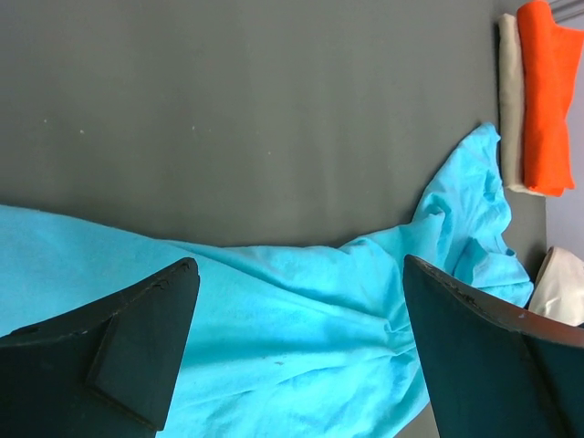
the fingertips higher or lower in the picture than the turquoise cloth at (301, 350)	Higher.
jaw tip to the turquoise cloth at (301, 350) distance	11 centimeters.
